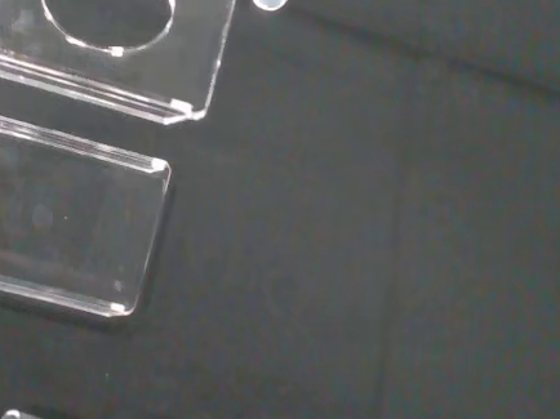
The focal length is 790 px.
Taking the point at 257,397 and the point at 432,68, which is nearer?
the point at 257,397

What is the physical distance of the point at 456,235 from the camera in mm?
499

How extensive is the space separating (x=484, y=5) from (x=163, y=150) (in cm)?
28.3

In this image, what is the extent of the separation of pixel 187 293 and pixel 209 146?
0.314ft

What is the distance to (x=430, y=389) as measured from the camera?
0.449 metres

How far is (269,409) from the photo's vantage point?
1.372 ft

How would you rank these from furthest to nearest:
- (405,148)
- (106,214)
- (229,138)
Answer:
1. (405,148)
2. (229,138)
3. (106,214)

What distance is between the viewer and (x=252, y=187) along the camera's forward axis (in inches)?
18.57

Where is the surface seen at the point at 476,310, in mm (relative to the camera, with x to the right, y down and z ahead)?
(116, 59, 480)

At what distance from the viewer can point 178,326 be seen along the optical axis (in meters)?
0.422

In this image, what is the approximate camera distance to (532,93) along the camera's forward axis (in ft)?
1.867

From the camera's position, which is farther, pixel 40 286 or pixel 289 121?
pixel 289 121

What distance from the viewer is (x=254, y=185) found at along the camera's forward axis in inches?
18.62

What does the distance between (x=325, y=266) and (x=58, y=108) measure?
182 mm

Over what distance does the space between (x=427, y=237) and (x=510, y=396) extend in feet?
0.331

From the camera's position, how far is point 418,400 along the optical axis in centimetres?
44.4

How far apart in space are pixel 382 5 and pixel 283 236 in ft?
0.675

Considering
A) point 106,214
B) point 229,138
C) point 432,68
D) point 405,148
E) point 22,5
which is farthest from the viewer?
point 432,68

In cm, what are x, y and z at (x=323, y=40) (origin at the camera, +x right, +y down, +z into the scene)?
(3.0, -11.6, 53.7)

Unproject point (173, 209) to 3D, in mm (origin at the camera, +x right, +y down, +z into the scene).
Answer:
(-61, 0, 451)

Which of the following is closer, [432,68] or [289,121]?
[289,121]

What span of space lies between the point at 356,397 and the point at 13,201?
21.4cm

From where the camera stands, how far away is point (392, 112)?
527mm
